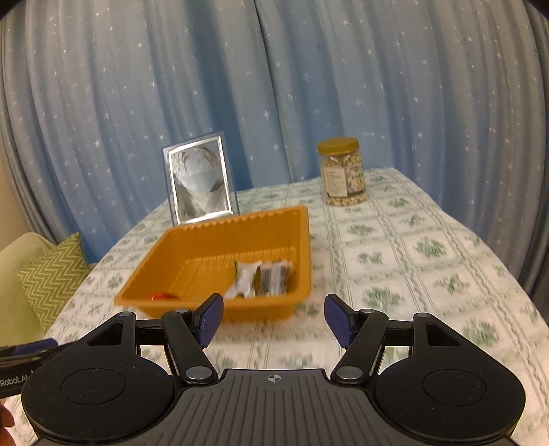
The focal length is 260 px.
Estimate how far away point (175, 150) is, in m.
0.584
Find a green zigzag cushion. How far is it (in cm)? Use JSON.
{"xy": [61, 263], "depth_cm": 78.3}
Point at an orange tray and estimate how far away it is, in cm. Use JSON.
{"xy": [189, 263], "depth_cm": 47.3}
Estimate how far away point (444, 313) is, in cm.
24.6
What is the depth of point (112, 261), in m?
0.557
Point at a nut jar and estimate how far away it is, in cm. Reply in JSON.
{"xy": [342, 171], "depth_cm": 51.3}
